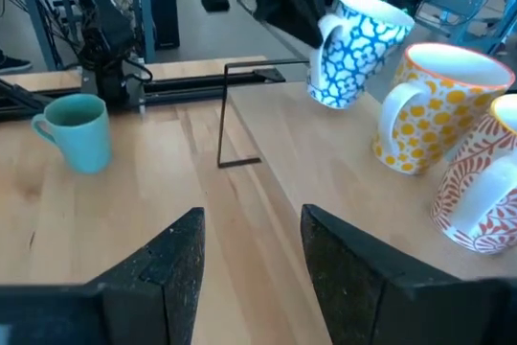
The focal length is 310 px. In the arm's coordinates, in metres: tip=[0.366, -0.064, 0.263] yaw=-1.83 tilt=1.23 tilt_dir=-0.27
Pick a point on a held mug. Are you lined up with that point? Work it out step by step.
Held mug: pixel (354, 50)
Spot straight below the gripper: below the picture
Offset right in the picture ≈ 0.121 m
Offset up in the picture ≈ 0.248 m
Picture right, in the arm's axes = (cos(yaw), sin(yaw)) = (cos(-1.83), sin(-1.83)) = (-0.256, -0.967)
Picture up, in the arm's axes = (-sin(yaw), cos(yaw)) = (0.967, -0.256)
Move = offset right * picture right + offset up * picture up = 0.121 * (-0.256, -0.967) + 0.248 * (0.967, -0.256) = (0.209, -0.180) m
New position = tip + move = (0.366, -0.064) + (0.209, -0.180) = (0.575, -0.244) m
Length of the move = sqrt(0.209^2 + (-0.180)^2) = 0.276 m
Lined up (within 0.02 m)? 0.276 >= 0.02, so no
